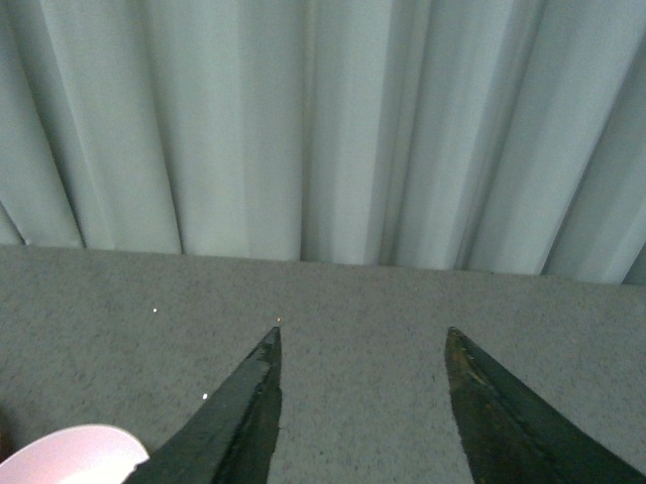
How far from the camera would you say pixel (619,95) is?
0.457 m
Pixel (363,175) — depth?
0.515 m
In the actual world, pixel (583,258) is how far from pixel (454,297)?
0.231 m
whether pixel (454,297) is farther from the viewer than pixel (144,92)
yep
